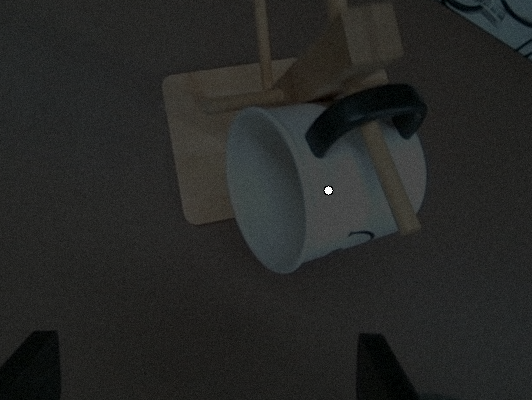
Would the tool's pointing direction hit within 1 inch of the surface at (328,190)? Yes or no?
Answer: no
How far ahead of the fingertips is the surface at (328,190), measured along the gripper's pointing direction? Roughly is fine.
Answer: 4 inches
